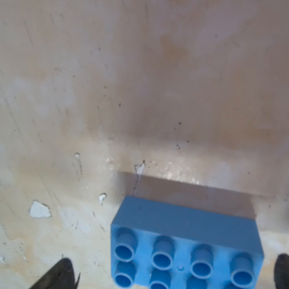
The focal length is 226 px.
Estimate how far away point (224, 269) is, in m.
0.095
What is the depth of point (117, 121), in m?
0.099
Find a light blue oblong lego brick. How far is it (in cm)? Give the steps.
Pixel: (186, 256)
Edges: (110, 235), (260, 271)
Apparent size = √((260 − 110)² + (271 − 235)²) = 154 px
True size ≈ 6.4 cm
Depth = focal length × true size ÷ apparent size = 226 × 6.4 ÷ 154 = 9.4 cm
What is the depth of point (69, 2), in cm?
8.5
